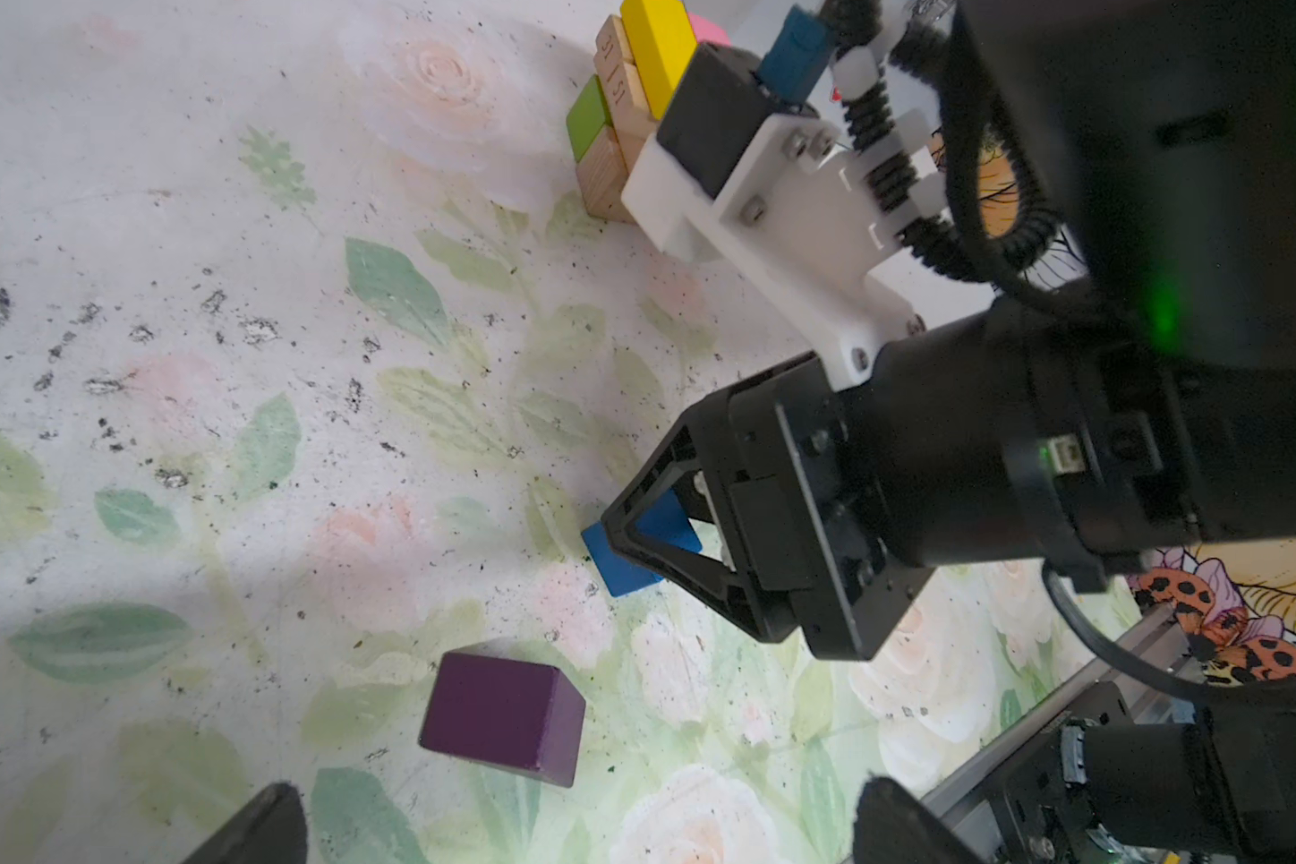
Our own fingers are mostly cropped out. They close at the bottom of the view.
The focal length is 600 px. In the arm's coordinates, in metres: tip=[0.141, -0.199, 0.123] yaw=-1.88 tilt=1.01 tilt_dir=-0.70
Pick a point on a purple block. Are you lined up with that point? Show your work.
Purple block: pixel (501, 715)
Spot straight below the gripper: (385, 803)
Error right in the image ≈ 0.027 m
Error up in the image ≈ 0.022 m
Image right, in the arm's axes = (cos(yaw), sin(yaw)) = (cos(-1.88), sin(-1.88)) = (-0.304, -0.953)
Image up, in the arm's axes = (-sin(yaw), cos(yaw)) = (0.953, -0.304)
Move = error right × image right + error up × image up = 0.027 × (-0.304, -0.953) + 0.022 × (0.953, -0.304) = (0.013, -0.032) m
Goal = tip + move = (0.141, -0.199) + (0.013, -0.032) = (0.154, -0.231) m
Length of the move = √(0.013² + (-0.032)²) = 0.035 m
Lined up (within 0.02 m)? 0.035 ≥ 0.02, so no
